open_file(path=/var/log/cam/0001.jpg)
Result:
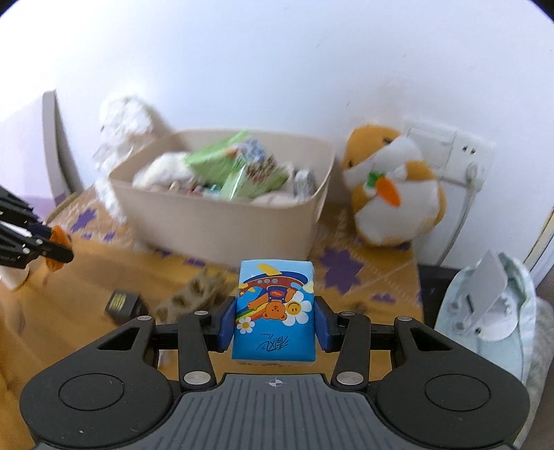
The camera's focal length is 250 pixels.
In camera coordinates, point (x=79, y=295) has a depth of 29 centimetres.
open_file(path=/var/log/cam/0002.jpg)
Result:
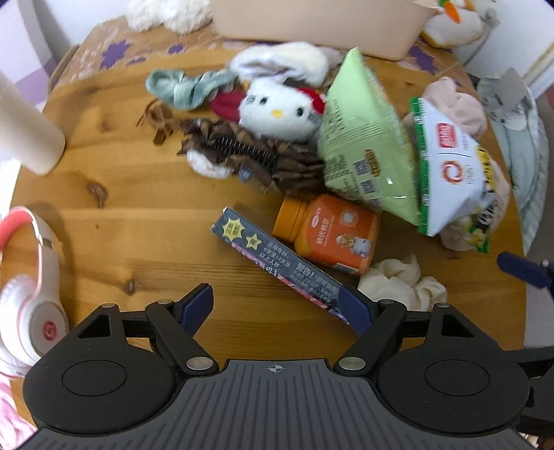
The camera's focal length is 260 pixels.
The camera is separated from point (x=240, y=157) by 19 centimetres.
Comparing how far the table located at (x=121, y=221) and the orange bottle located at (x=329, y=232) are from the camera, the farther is the table.
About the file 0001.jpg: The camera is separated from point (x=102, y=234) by 39 centimetres.
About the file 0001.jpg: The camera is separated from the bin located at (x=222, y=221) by 26 centimetres.
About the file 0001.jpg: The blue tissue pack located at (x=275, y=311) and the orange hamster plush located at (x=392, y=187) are 25 centimetres apart.
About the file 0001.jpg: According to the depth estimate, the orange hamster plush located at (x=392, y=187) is 30 centimetres from the camera.
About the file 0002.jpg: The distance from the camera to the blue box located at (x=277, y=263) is 20 centimetres.
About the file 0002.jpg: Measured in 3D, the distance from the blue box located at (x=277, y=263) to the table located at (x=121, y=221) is 16 centimetres.
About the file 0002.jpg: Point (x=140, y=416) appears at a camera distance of 4 centimetres.
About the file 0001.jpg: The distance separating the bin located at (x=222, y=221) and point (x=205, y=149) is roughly 12 centimetres.
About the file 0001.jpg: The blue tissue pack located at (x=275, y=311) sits 13 centimetres from the camera.
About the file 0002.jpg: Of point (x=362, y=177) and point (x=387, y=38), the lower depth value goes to point (x=362, y=177).
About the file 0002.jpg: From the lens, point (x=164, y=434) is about 4 centimetres away.
